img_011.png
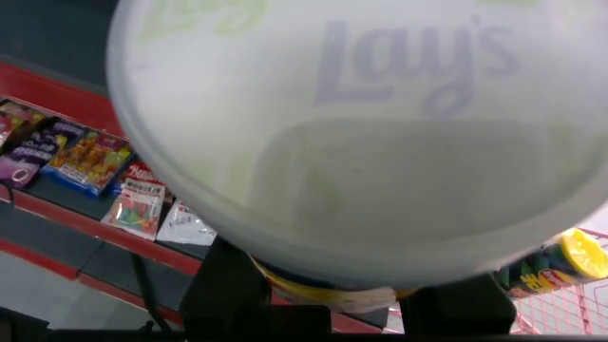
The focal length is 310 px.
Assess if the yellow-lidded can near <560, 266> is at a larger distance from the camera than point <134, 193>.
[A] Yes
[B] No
B
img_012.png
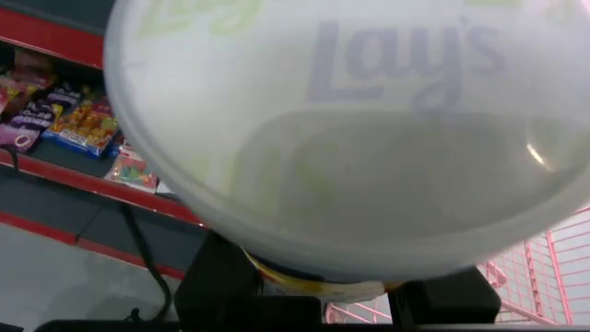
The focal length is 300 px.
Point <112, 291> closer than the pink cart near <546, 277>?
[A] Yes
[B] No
B
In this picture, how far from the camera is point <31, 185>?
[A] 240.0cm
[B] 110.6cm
B
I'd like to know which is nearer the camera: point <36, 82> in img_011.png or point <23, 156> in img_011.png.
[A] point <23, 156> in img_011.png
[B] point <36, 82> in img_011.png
B
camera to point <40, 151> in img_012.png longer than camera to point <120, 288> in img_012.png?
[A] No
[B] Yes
A
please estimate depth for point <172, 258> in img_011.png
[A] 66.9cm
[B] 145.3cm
A
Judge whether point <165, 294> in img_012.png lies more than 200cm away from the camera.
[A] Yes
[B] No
B
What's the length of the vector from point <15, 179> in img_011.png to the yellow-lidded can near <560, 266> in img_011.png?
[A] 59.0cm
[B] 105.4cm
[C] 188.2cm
B
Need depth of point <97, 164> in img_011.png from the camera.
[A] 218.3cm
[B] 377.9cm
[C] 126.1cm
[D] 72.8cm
D
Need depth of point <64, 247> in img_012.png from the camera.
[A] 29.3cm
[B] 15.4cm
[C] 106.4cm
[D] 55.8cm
C
